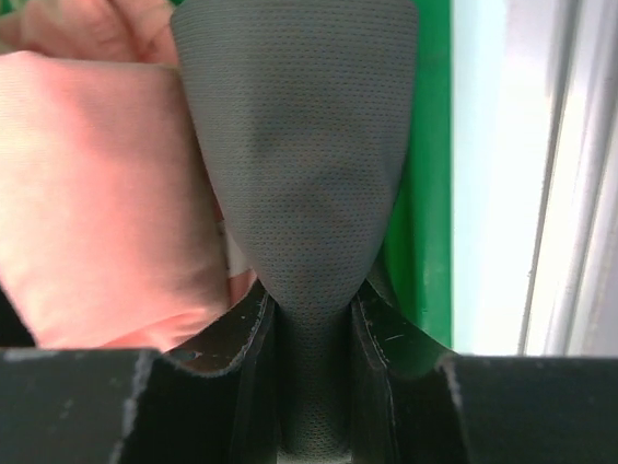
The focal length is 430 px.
Input: which one closer to camera, the grey t-shirt at (298, 143) or the pink t-shirt at (83, 176)?
Output: The grey t-shirt is nearer.
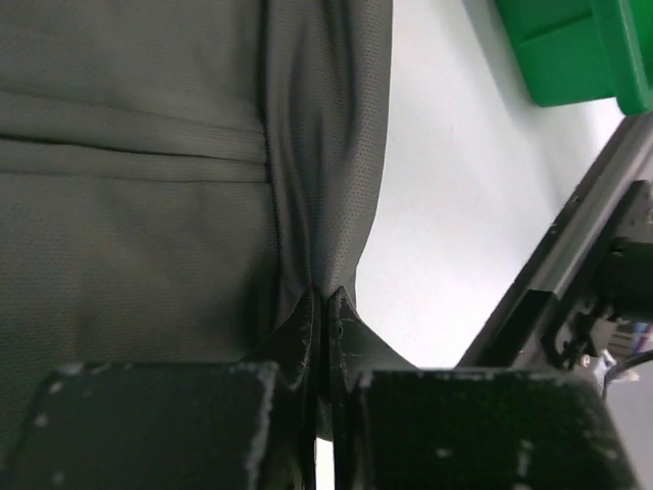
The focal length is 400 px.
Input: which one closer to camera, the metal rail at (568, 274) or the grey cloth at (133, 203)?
Output: The grey cloth is nearer.
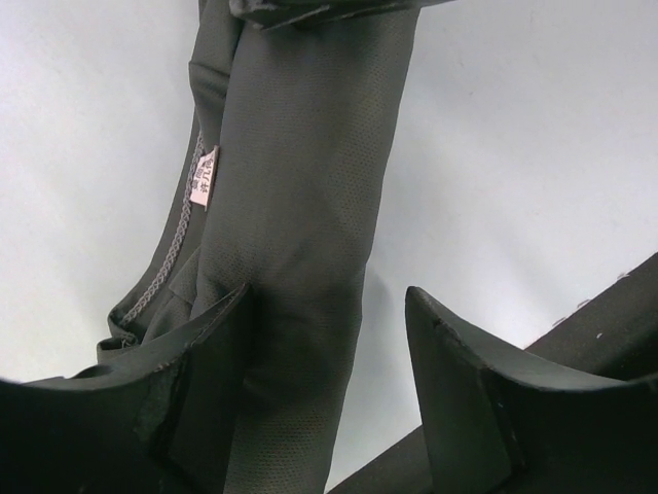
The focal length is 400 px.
Input: which one closer to camera, the dark charcoal t-shirt at (309, 206) or the spot at (592, 279)?
Output: The dark charcoal t-shirt at (309, 206) is nearer.
